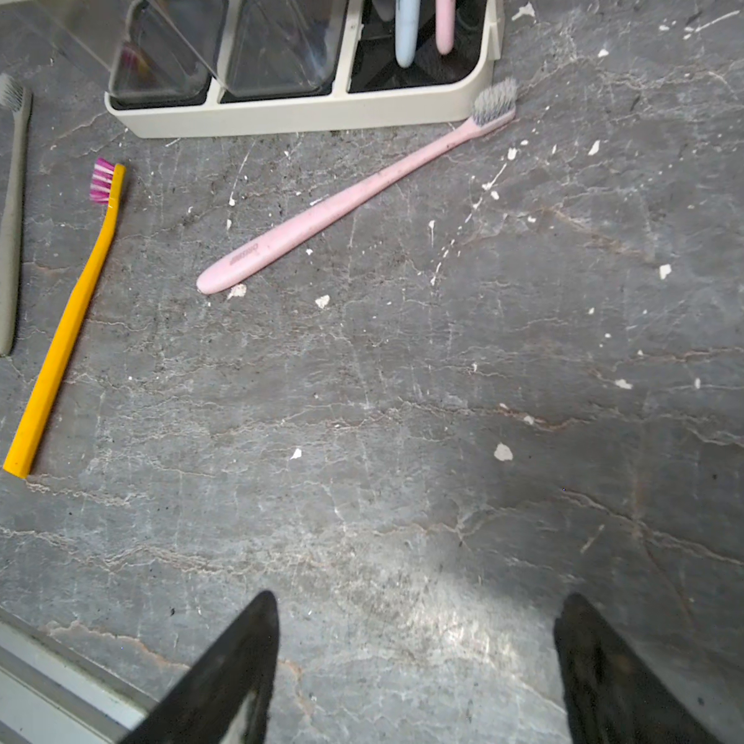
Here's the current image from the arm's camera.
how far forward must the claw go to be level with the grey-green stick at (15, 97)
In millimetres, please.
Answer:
271 mm
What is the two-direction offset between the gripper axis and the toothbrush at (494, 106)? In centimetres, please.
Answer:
3.0 cm to the right, then 10.4 cm up
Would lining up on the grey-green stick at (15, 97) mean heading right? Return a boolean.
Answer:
False
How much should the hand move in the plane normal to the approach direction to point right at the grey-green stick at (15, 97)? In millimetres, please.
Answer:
285 mm to the left, then 119 mm up
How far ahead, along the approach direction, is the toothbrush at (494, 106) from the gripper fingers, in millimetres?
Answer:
159 mm
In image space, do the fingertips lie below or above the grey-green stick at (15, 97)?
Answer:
Below
